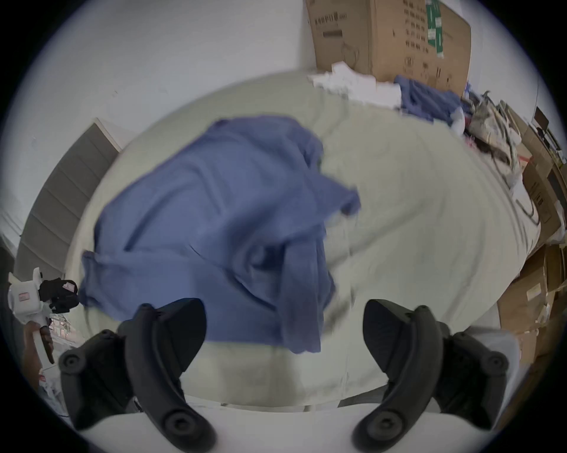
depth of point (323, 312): 5.8 inches
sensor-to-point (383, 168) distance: 8.4 inches
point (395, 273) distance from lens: 5.9 inches
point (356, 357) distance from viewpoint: 4.7 inches
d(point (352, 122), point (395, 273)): 11.5 inches
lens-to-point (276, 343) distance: 5.7 inches
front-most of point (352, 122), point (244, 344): point (244, 344)
